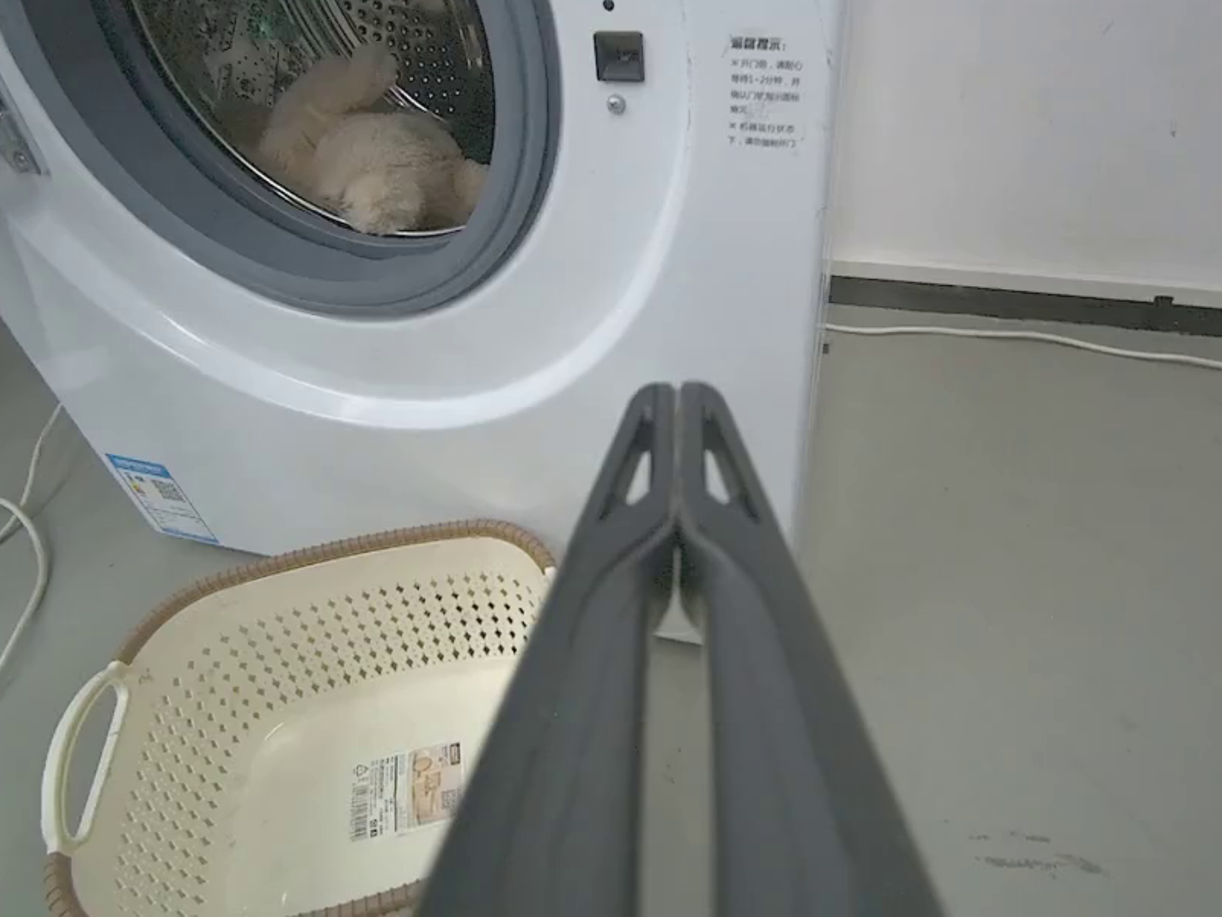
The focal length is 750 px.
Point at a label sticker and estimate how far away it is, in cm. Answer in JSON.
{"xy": [409, 785], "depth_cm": 59.4}
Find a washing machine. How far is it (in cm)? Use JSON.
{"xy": [15, 5], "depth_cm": 42.4}
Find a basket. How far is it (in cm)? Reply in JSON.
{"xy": [307, 678], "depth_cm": 62.8}
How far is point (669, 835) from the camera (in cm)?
55.3
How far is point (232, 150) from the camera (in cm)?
57.3
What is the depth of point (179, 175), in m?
0.519
